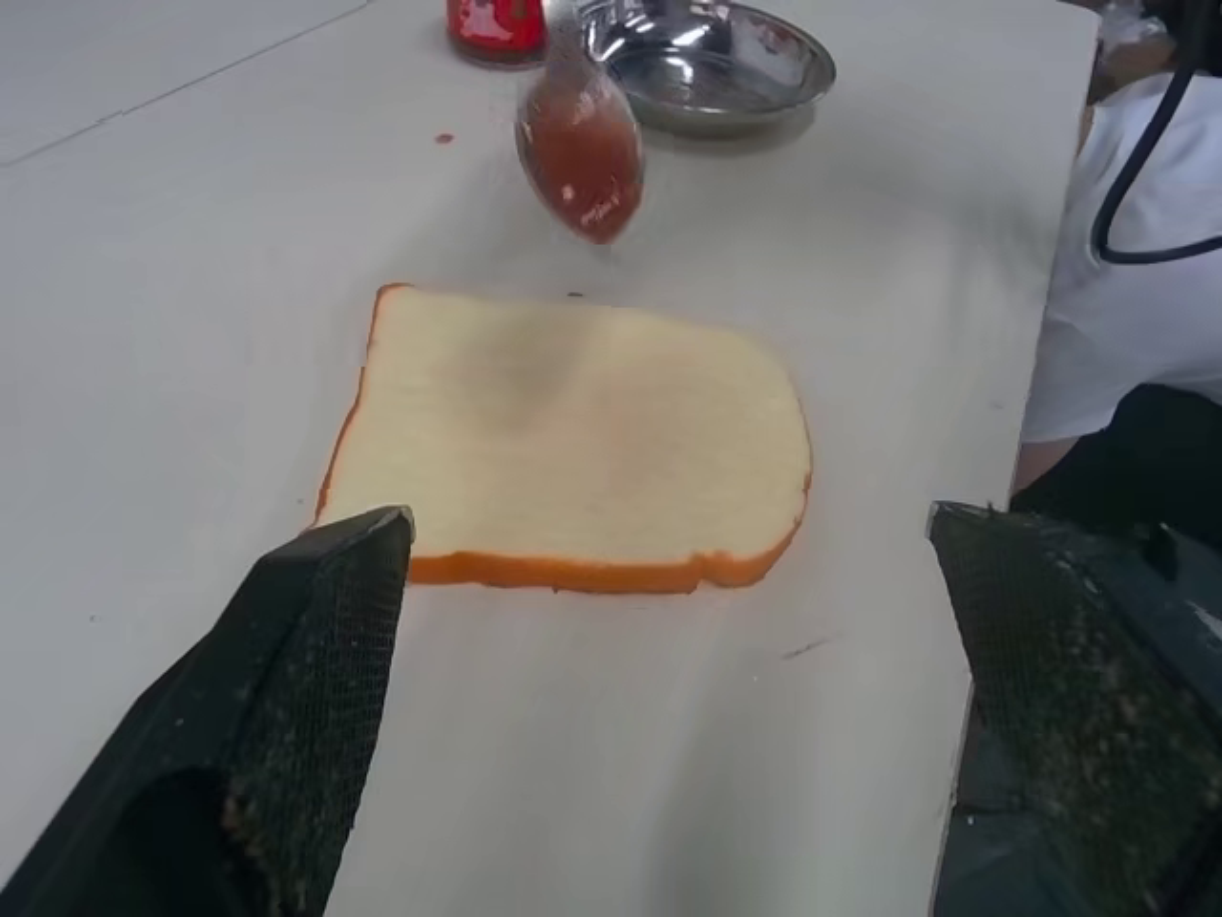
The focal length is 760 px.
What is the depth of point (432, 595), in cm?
19.4
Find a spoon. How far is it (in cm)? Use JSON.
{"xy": [579, 134], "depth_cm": 15.8}
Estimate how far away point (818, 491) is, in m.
0.230
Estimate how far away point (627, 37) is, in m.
0.414
